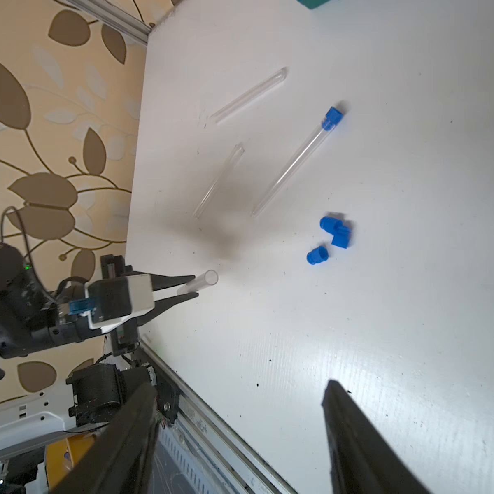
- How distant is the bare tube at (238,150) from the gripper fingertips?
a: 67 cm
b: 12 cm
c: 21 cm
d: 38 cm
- d: 38 cm
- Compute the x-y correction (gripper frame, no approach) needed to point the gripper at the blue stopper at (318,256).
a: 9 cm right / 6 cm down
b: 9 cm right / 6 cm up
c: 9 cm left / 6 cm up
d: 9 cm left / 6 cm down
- a: 9 cm right / 6 cm down
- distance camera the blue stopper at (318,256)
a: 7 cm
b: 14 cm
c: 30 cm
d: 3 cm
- c: 30 cm
